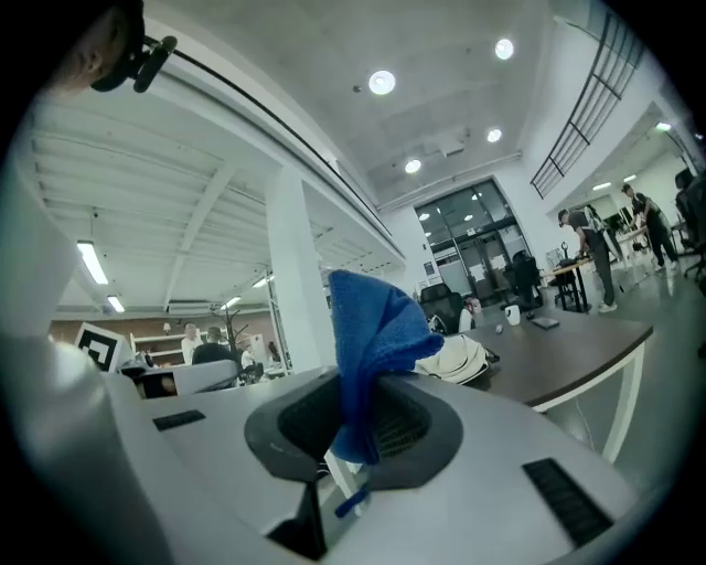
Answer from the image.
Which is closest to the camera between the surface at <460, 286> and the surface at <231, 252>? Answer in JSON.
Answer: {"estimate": "surface at <231, 252>"}
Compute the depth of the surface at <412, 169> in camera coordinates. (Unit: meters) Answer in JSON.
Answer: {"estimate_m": 4.6}
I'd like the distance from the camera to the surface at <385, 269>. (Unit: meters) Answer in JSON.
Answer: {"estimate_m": 6.4}
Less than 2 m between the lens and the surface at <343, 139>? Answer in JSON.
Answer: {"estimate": false}
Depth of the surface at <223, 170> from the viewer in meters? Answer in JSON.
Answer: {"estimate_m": 1.1}
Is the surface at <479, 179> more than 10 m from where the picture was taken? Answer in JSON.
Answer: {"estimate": false}
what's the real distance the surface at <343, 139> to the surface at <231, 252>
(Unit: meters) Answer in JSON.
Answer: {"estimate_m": 4.4}
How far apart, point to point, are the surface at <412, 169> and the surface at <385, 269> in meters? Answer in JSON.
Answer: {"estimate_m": 3.7}
